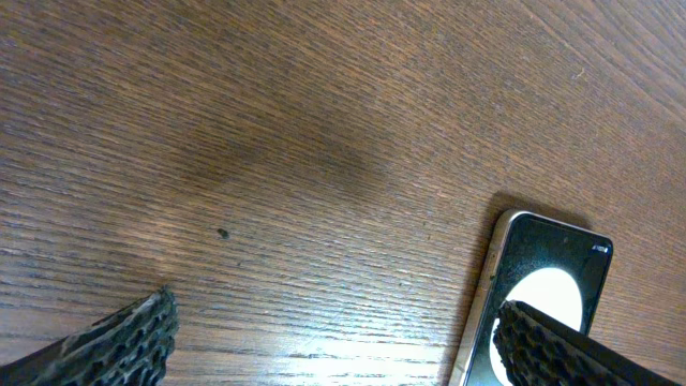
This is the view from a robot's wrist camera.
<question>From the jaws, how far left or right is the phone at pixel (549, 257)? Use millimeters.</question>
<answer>89 mm right.</answer>
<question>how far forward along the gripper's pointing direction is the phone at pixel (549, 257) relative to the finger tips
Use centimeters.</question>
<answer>5.0 cm.</answer>
